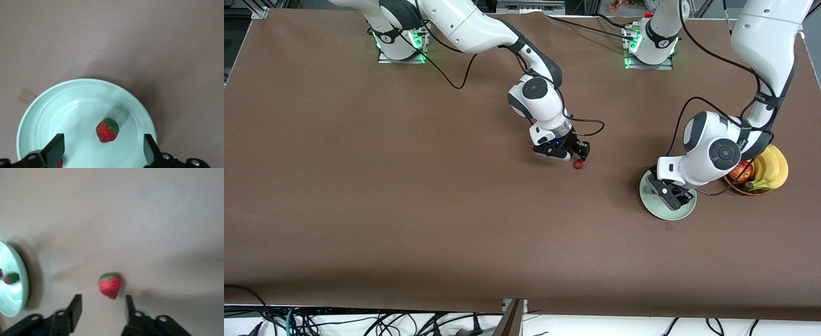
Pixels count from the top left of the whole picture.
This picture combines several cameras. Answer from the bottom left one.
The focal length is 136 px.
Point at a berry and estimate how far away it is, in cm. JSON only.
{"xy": [110, 285], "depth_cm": 18.7}
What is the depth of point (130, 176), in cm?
18.1
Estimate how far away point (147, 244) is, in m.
0.18
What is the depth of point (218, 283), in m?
0.15
